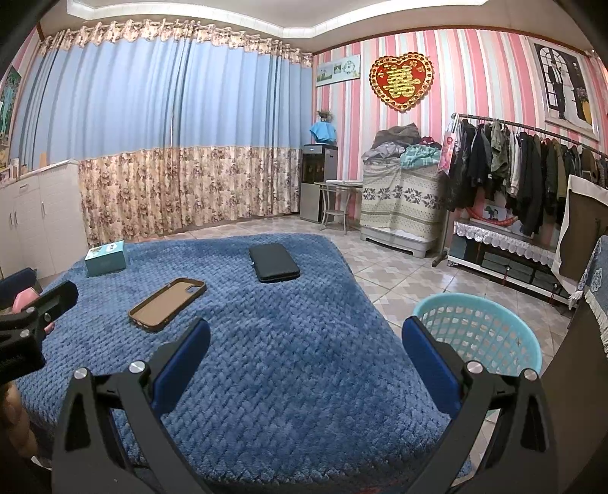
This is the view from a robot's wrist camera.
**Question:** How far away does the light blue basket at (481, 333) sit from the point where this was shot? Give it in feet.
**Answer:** 1.1 ft

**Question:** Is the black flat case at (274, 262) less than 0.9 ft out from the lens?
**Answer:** no

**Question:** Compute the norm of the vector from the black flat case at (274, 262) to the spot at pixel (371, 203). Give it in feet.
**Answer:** 6.3 ft

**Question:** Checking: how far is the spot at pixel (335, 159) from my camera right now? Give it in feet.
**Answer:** 9.5 ft

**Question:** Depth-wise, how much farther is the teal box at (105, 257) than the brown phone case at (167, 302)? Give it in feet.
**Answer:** 0.2 ft

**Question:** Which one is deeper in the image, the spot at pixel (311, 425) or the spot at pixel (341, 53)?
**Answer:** the spot at pixel (341, 53)

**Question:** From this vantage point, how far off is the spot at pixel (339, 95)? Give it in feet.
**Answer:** 8.7 ft

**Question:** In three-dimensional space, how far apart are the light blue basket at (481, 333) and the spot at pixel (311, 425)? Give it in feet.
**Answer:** 1.3 ft

